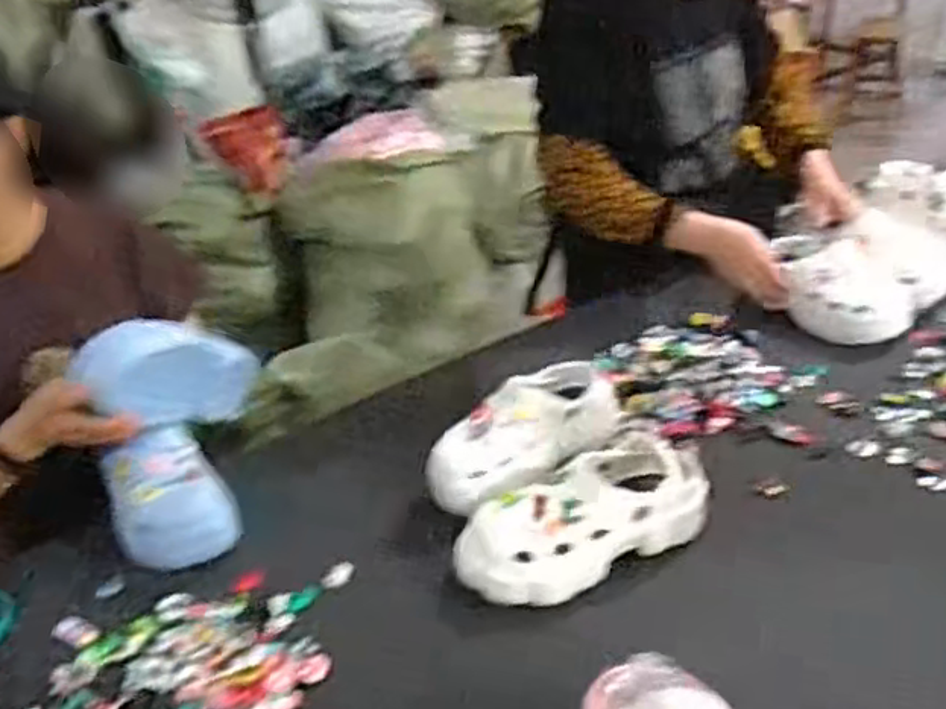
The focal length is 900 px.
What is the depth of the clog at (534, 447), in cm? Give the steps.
Edge pixels: (425, 480), (612, 381)
Physical size ≈ 25.0 cm
Apparent size = sqrt((612 - 425)^2 + (480 - 381)^2) = 212 px
Distance = focal length * physical size / apparent size = 900 * 25.0 / 212 = 106.1 cm
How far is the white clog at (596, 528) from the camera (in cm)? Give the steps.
Edge pixels: (460, 582), (703, 465)
Physical size ≈ 28.1 cm
Apparent size = sqrt((703 - 460)^2 + (582 - 465)^2) = 270 px
Distance = focal length * physical size / apparent size = 900 * 28.1 / 270 = 93.7 cm
